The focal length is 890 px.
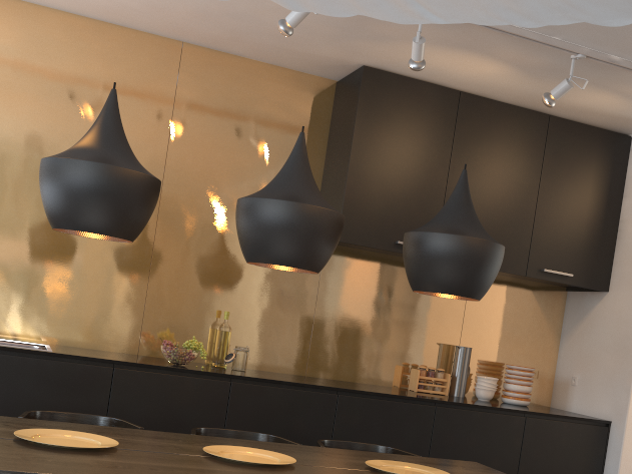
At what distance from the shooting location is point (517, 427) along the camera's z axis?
210 inches

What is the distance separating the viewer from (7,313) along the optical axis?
5.12 metres

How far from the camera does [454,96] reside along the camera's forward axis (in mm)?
5559

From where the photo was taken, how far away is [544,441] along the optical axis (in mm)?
5400

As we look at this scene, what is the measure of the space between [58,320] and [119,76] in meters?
1.47

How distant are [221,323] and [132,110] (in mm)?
1368

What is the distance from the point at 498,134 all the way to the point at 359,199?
1.04 meters

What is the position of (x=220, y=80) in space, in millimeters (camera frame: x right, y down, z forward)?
(-577, -942, 5587)

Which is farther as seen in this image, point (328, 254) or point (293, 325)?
point (293, 325)

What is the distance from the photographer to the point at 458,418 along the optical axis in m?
5.22

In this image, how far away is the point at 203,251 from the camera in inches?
216

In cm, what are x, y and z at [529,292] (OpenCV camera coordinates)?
(151, 39, 621)

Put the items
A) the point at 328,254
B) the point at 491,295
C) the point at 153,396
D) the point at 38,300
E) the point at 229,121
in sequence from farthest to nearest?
1. the point at 491,295
2. the point at 229,121
3. the point at 38,300
4. the point at 153,396
5. the point at 328,254

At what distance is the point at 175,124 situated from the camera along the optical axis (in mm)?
5482

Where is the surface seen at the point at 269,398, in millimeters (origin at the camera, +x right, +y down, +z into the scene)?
(-256, 892, 4853)

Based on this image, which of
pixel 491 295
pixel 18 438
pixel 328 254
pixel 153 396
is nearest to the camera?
pixel 18 438

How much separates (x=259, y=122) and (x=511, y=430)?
2463 millimetres

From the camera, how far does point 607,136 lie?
19.4 ft

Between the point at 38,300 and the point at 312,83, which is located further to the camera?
the point at 312,83

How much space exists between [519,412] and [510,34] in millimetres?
2273

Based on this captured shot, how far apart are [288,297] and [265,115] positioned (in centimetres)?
114

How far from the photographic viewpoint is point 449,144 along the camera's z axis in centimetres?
553

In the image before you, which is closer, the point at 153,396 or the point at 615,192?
the point at 153,396
